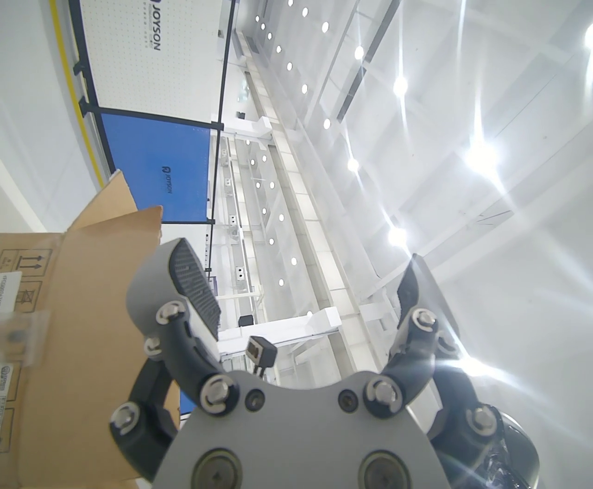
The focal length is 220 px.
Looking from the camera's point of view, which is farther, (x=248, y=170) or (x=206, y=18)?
(x=248, y=170)

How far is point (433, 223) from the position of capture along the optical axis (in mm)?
4630

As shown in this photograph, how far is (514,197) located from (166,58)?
483.4 cm

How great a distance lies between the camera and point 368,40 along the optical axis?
5.301m

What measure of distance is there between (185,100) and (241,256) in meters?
6.062

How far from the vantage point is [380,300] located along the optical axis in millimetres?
6589

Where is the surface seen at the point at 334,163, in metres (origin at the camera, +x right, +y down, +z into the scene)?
(1.021, -2.614, 7.139)

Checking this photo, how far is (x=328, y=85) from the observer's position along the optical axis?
6.821m

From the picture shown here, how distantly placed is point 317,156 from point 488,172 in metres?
5.019

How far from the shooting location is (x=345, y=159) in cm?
667.1

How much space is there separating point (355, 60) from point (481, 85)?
359.1cm

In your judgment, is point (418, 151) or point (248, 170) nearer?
point (418, 151)

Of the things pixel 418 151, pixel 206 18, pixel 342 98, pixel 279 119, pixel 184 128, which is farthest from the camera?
pixel 279 119

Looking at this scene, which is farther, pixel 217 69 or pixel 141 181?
pixel 141 181

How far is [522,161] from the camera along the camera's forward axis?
125.41 inches

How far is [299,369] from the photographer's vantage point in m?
7.478

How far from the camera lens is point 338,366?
6.506 m

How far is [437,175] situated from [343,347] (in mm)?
5153

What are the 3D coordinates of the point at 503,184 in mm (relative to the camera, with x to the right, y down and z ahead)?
(3287, -986, 3464)

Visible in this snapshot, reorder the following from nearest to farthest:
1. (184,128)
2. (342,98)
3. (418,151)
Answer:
1. (184,128)
2. (418,151)
3. (342,98)

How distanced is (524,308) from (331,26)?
8.380 meters

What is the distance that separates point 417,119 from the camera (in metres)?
4.638

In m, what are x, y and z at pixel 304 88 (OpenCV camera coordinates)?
(0.022, -5.504, 7.676)
